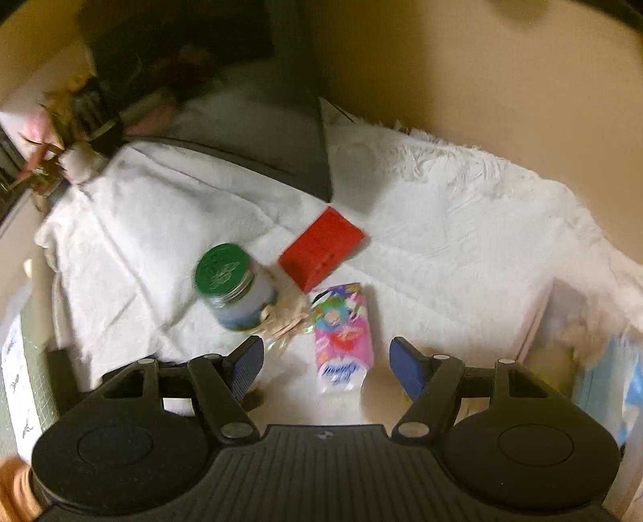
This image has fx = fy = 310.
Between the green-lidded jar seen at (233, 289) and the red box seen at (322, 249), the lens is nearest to the green-lidded jar.
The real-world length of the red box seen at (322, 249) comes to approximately 9.7 cm.
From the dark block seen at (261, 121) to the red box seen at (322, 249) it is 16.5 cm.
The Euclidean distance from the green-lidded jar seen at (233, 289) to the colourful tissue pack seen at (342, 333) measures 10.9 cm.
